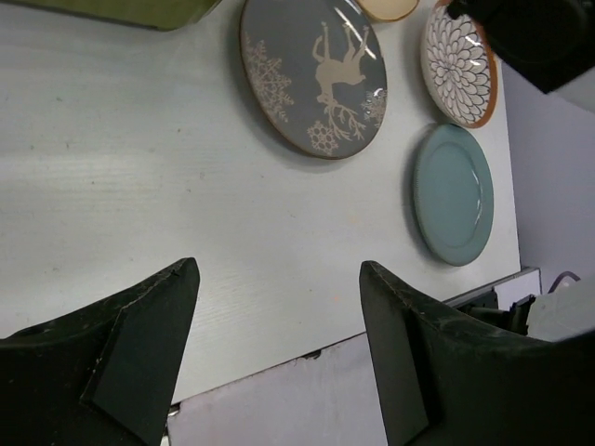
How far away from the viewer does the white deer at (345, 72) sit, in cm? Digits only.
44.7
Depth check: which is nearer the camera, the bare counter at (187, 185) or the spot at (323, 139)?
bare counter at (187, 185)
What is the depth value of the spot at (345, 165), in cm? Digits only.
45.3
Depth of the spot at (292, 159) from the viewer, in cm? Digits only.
40.6
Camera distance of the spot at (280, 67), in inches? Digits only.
15.3
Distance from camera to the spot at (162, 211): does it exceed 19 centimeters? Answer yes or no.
yes
